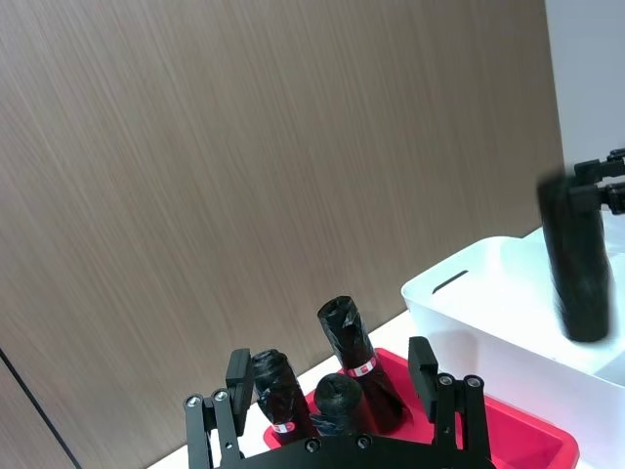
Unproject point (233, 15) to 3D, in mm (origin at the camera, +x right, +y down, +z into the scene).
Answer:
(-104, -276, 494)

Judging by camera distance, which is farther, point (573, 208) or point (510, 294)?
point (510, 294)

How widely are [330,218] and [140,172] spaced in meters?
0.273

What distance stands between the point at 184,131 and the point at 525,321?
0.533 meters

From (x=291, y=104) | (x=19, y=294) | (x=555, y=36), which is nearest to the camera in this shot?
(x=19, y=294)

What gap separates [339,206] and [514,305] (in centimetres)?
29.9

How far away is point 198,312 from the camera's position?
1.693ft

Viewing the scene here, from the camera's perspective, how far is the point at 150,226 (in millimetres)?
480

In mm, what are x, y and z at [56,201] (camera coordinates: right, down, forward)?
(-294, -31, 435)

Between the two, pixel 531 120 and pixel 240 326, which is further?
pixel 531 120

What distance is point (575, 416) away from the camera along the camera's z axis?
0.325m

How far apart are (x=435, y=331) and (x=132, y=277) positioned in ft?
1.242

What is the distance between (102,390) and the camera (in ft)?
1.542

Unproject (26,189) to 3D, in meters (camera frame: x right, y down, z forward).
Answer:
(-0.318, -0.044, 0.422)

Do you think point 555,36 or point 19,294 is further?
point 555,36

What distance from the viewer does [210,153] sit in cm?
50.3

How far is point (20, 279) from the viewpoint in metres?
0.426

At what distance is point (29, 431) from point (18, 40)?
17.13 inches

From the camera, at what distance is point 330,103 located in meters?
0.568

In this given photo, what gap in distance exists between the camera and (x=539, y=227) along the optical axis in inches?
32.42

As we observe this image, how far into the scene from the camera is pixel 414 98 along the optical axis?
2.077 feet

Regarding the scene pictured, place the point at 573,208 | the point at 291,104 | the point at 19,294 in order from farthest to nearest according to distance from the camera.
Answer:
the point at 291,104 → the point at 19,294 → the point at 573,208

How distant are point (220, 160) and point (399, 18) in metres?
0.364
